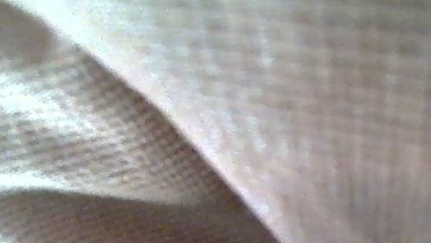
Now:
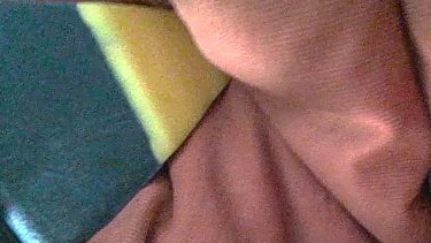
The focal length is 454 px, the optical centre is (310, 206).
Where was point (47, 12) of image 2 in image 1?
moved
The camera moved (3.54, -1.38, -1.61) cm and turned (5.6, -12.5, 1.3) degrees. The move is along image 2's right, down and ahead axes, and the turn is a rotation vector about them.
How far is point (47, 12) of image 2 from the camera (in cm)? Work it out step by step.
Same point in image 1: it moved, so can't triangulate
Depth by eye ≈ 9.2 cm
